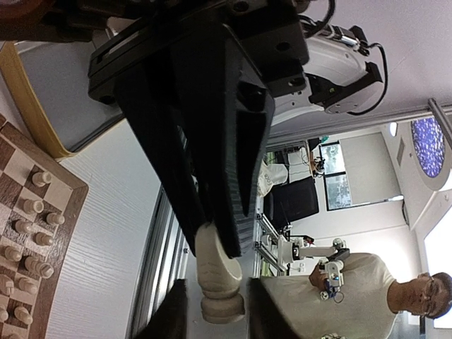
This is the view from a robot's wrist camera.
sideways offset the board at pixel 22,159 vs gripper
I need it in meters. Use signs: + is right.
-0.224
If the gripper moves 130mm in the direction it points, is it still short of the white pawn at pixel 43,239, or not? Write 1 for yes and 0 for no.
0
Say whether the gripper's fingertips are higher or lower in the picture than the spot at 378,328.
higher
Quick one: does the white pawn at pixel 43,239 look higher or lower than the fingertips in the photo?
higher
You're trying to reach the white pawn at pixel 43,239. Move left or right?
left
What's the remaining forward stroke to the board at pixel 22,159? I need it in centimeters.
13.2
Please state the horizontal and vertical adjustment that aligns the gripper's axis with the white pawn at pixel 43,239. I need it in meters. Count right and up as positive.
-0.194, -0.075
